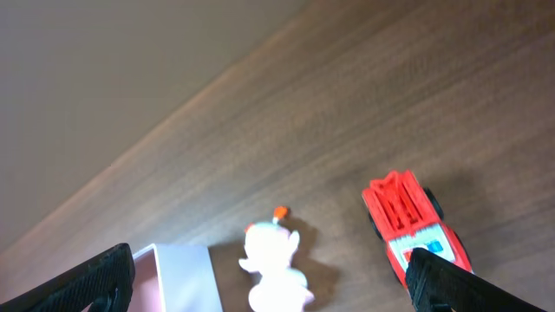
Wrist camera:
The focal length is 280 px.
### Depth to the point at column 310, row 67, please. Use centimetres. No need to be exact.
41 centimetres

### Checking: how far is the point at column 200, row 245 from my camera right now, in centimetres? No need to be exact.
40 centimetres

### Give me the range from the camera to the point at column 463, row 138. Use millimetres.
282 millimetres

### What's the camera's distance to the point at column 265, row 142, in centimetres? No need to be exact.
40 centimetres

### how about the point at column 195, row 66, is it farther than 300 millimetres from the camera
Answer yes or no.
yes

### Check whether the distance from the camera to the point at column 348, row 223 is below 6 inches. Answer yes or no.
no

